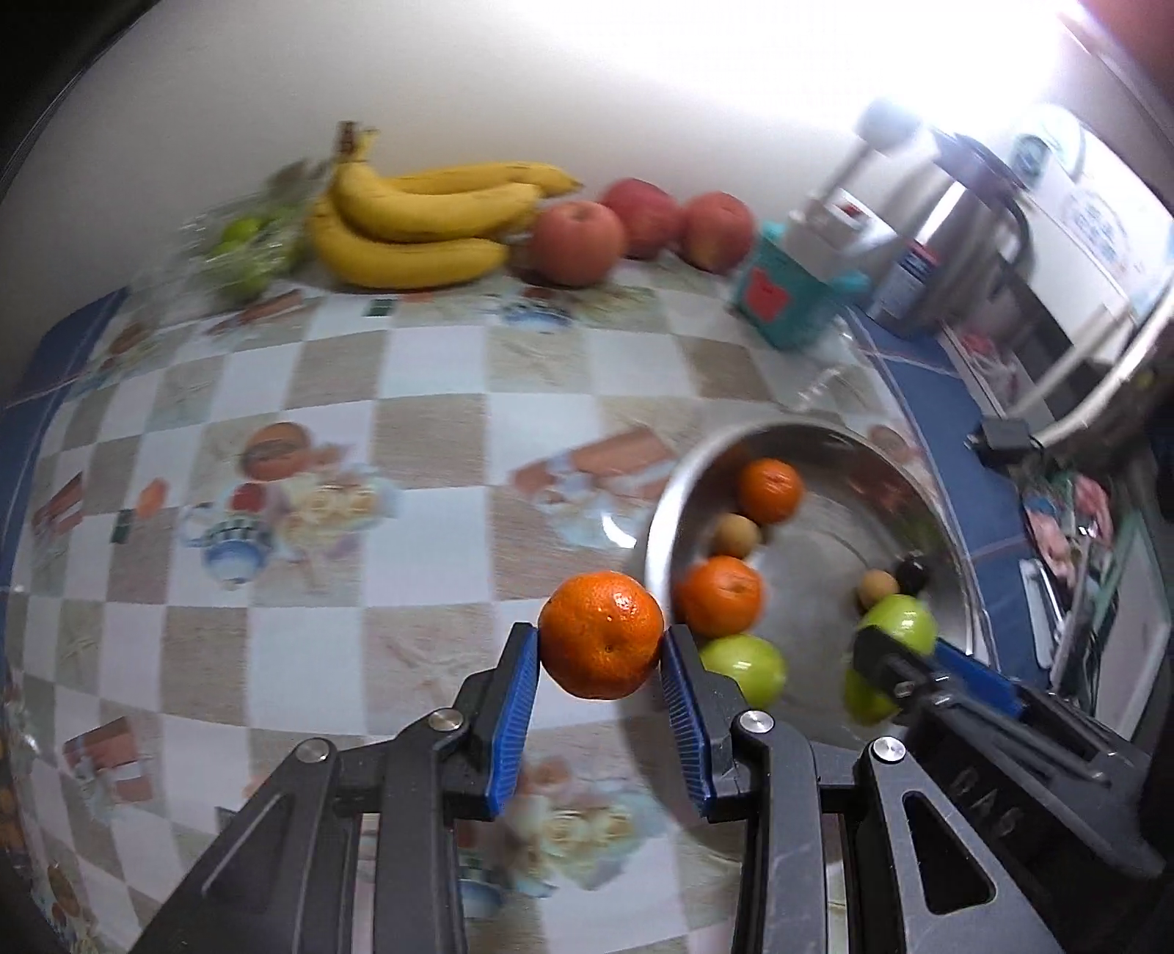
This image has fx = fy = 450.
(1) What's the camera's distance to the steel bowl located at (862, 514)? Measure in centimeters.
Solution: 27.0 cm
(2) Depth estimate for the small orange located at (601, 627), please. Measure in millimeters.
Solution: 113 mm
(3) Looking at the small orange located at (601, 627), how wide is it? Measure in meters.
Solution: 0.033 m
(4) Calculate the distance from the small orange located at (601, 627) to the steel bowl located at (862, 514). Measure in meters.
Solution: 0.242 m
